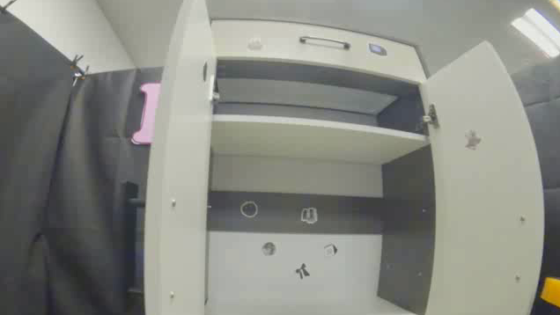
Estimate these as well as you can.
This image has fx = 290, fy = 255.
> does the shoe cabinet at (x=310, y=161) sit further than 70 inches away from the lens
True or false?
false
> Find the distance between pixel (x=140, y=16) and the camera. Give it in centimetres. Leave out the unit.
177.3
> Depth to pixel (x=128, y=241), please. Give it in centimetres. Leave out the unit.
79.4
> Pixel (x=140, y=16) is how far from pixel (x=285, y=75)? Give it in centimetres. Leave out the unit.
186.0
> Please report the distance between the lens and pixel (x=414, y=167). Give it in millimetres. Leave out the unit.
666
